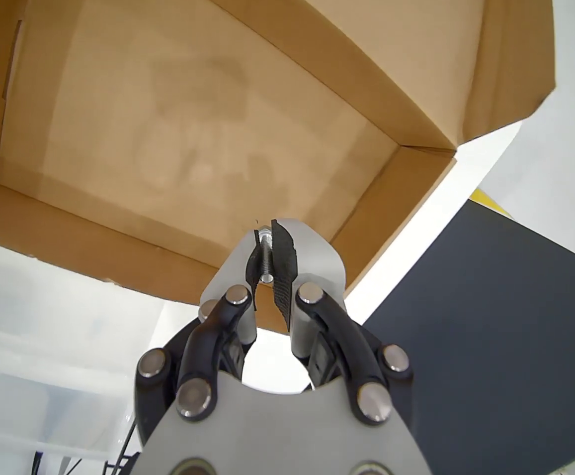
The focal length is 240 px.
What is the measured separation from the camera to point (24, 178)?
186 mm

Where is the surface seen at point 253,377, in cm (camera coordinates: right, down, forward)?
(-5.6, 22.0, 37.8)

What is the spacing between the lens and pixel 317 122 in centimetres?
20.5

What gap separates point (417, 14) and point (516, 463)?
850 mm

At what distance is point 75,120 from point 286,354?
1.183 ft

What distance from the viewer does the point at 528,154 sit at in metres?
1.056

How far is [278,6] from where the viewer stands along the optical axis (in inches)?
5.12

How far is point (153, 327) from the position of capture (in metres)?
0.290

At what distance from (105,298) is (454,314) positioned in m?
0.878

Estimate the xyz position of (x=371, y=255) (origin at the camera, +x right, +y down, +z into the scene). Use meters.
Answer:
(0.072, 0.016, 0.209)

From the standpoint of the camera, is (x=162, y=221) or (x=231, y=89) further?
(x=162, y=221)

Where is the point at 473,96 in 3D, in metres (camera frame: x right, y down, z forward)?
(0.143, -0.108, 0.172)

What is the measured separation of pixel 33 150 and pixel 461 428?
0.968 meters

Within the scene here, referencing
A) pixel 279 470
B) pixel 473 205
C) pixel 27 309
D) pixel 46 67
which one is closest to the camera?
pixel 279 470

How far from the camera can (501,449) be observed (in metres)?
0.503

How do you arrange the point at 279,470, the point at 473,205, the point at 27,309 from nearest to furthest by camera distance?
the point at 279,470
the point at 27,309
the point at 473,205

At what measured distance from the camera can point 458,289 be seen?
75.2 cm

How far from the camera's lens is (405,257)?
0.309 metres

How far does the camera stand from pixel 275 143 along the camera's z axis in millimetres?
207

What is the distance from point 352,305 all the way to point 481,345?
595mm

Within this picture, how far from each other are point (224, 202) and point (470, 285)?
83.2 cm

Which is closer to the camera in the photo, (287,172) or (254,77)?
(254,77)

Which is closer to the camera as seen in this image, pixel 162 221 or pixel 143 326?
pixel 162 221
